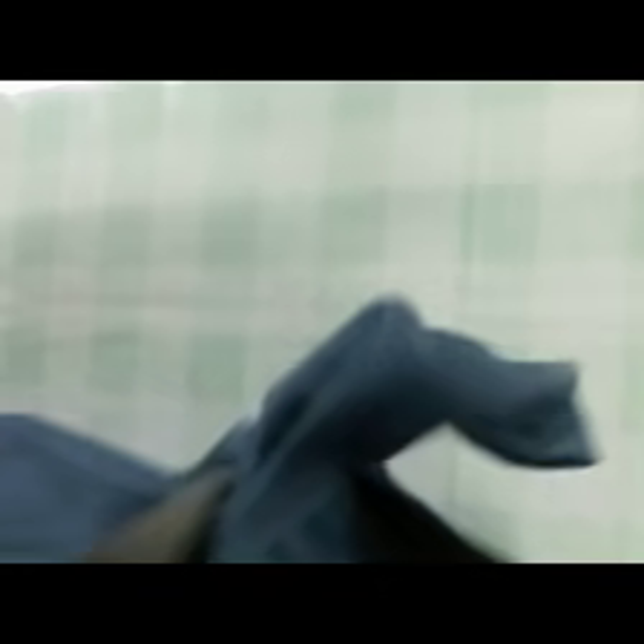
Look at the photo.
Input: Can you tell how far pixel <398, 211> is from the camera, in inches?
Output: 15.4 inches
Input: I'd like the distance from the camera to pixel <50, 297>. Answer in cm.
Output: 50.5 centimeters
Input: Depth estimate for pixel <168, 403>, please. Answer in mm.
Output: 449 millimeters
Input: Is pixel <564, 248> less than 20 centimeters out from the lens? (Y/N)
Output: N
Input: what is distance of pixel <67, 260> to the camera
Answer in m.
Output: 0.501 meters
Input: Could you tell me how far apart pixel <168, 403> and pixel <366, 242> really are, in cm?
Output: 17.1 centimeters
